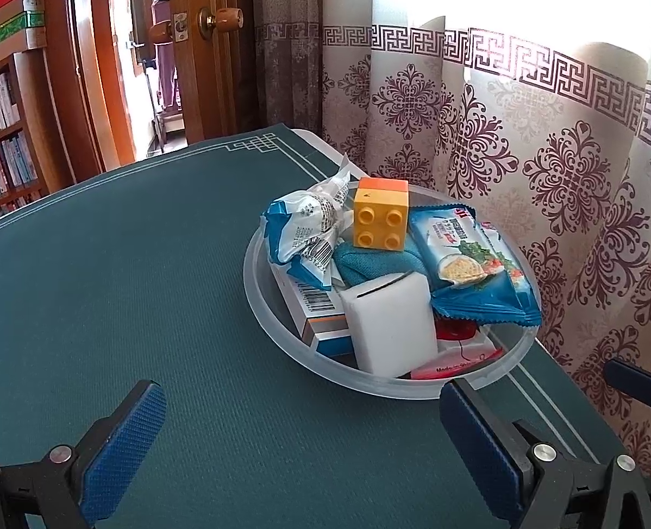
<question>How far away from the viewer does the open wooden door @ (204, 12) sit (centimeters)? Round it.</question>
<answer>47</answer>
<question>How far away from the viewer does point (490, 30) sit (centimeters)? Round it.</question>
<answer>25</answer>
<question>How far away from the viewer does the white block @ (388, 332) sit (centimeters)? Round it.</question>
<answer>17</answer>
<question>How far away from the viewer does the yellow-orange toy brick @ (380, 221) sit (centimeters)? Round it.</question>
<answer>19</answer>
